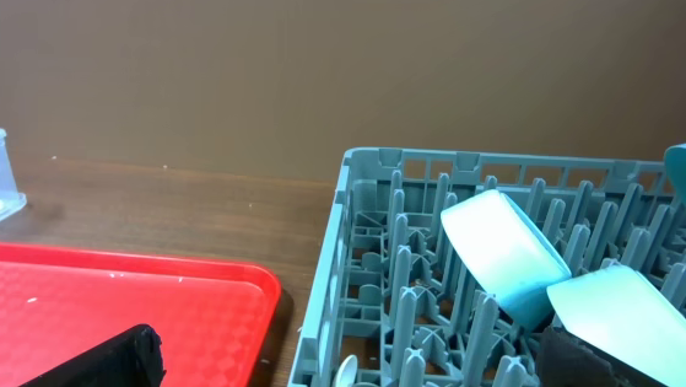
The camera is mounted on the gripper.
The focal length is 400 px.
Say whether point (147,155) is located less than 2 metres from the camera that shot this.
Yes
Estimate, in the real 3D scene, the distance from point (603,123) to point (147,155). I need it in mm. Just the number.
721
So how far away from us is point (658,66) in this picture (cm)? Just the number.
50.7
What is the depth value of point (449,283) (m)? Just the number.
0.380
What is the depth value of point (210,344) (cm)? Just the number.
33.3
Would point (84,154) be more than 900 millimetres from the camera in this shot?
No
